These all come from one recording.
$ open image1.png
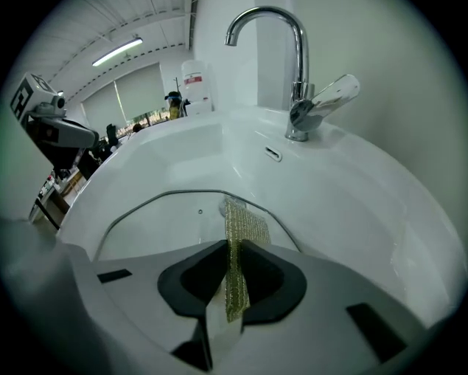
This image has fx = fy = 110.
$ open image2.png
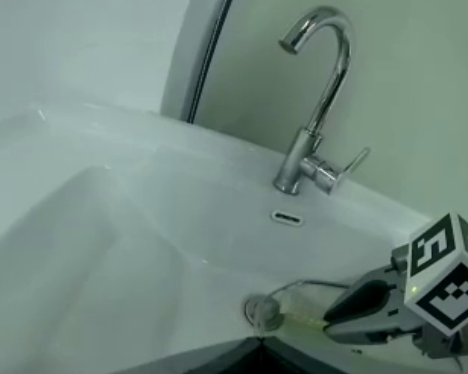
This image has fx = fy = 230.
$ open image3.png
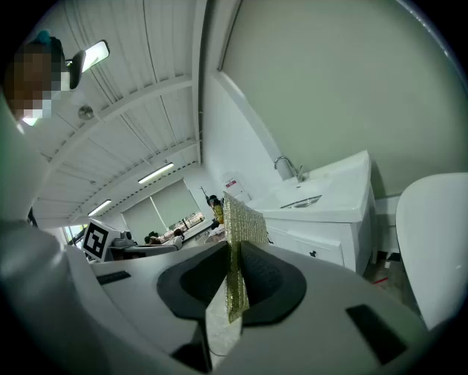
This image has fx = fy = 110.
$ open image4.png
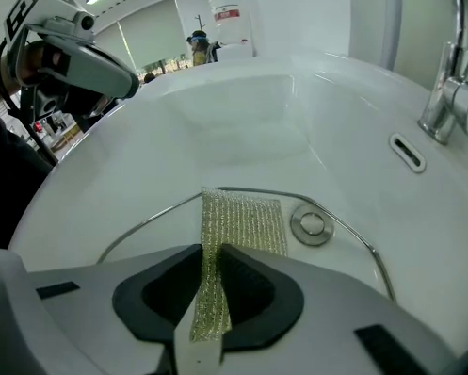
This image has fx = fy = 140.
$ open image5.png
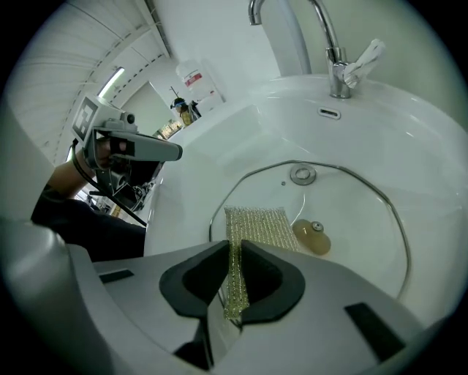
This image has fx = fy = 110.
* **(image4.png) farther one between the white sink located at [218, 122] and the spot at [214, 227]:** white sink located at [218, 122]
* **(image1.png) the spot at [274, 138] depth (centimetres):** 22
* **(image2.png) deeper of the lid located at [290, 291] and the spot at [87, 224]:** lid located at [290, 291]
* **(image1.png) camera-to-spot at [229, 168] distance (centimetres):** 37
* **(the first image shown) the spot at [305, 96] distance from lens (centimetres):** 14
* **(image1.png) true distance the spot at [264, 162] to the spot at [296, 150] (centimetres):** 7
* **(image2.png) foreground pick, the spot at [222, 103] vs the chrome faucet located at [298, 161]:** chrome faucet located at [298, 161]
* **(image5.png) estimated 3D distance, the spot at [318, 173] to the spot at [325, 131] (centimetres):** 10
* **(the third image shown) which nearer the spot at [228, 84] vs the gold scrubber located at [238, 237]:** gold scrubber located at [238, 237]
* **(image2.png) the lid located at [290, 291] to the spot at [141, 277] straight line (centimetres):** 24
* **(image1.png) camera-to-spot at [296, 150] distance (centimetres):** 18
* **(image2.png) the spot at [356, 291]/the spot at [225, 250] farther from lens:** spot at [225, 250]
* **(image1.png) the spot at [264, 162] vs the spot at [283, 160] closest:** spot at [283, 160]
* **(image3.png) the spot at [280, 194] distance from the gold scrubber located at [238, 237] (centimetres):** 102
